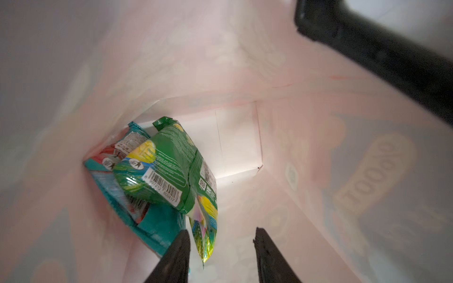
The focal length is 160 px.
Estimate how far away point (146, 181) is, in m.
0.13
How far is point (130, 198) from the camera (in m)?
0.13
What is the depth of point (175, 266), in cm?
6.9
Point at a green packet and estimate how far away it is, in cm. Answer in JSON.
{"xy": [164, 173], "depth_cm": 15.1}
